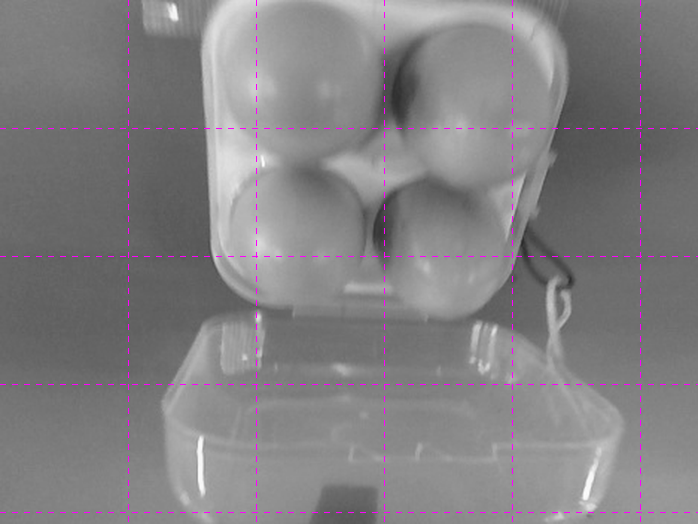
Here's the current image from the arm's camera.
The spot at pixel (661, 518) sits 36.9 cm from the camera.
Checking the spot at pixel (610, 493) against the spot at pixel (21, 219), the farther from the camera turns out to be the spot at pixel (610, 493).
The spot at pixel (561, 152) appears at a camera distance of 22.3 cm.
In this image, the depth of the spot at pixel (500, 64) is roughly 15.4 cm.
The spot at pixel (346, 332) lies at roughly 24.1 cm from the camera.
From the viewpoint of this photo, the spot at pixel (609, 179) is 23.1 cm away.
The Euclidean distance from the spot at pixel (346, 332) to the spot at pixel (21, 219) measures 13.0 cm.
